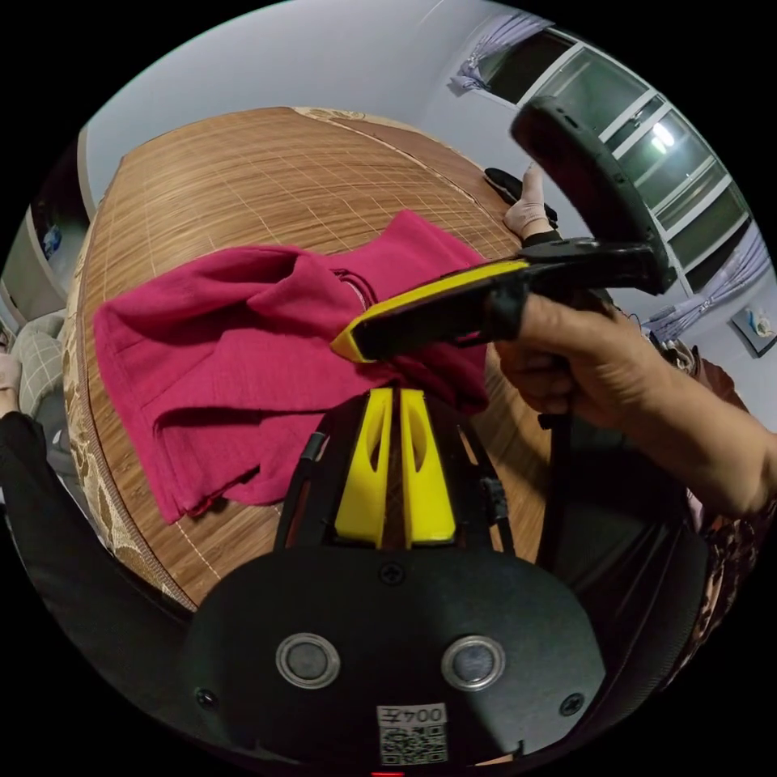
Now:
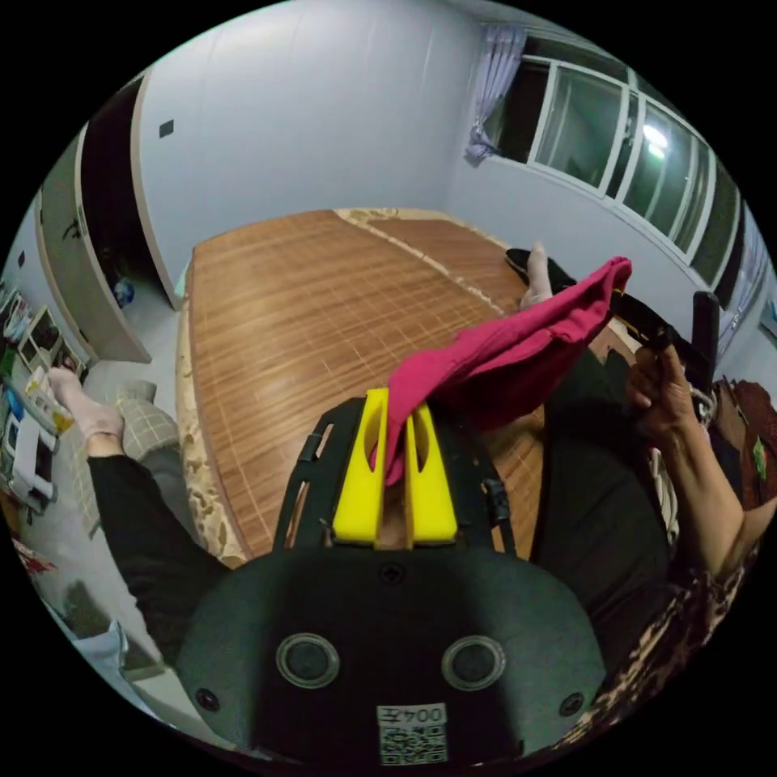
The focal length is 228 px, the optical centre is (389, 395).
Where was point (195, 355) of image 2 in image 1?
[92, 247]
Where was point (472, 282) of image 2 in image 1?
[451, 180]
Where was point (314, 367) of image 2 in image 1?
[245, 226]
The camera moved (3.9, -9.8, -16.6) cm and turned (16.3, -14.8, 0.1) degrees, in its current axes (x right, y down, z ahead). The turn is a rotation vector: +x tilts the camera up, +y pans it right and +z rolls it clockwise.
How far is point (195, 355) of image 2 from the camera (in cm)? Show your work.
In image 1: (92, 247)
Lens distortion: too large to triangulate
Estimated depth ~ 47.1 cm
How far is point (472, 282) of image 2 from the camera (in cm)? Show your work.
In image 1: (451, 180)
Lens distortion: too large to triangulate
Estimated depth ~ 85.6 cm
